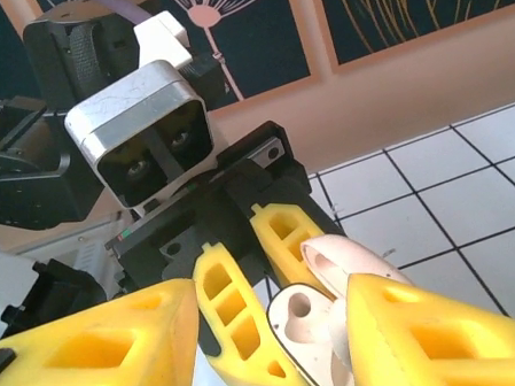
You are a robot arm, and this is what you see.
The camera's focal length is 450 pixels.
How far left or right of the fingertips is the lid located at [333, 256]? [cm] Roughly is fine. Tell me briefly. Answer: 2 centimeters right, approximately.
Shift needed to aim at the charging case located at [307, 322], excluding any forward motion? [cm] Roughly is fine. Tell me briefly. Answer: 1 centimeter right and 5 centimeters down should do it.
Robot, how far forward along the gripper's pointing direction is the charging case located at [307, 322] from your fingertips? [cm] Roughly is fine. Tell me briefly. Answer: It's 4 centimeters.
